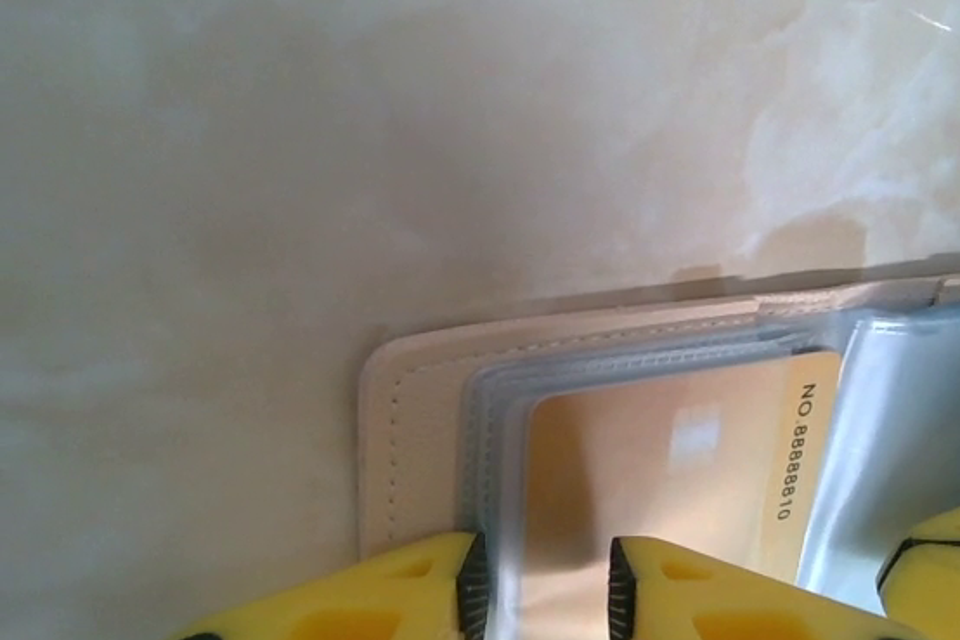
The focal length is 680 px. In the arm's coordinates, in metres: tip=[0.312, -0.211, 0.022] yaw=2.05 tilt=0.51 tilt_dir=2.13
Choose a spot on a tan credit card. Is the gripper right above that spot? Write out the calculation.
Tan credit card: pixel (702, 458)
Where the gripper would land: (540, 556)
Gap right in the image ≈ 0.027 m
Gap up in the image ≈ 0.007 m
Image right, in the arm's axes = (cos(yaw), sin(yaw)) = (cos(2.05), sin(2.05)) = (-0.461, 0.887)
Image up, in the arm's axes = (-sin(yaw), cos(yaw)) = (-0.887, -0.461)
Move = gap right * image right + gap up * image up = 0.027 * (-0.461, 0.887) + 0.007 * (-0.887, -0.461) = (-0.019, 0.021) m
Goal = tip + move = (0.312, -0.211) + (-0.019, 0.021) = (0.293, -0.190) m
Distance to move = sqrt((-0.019)^2 + 0.021^2) = 0.028 m
Lined up (within 0.02 m)? 0.028 >= 0.02, so no
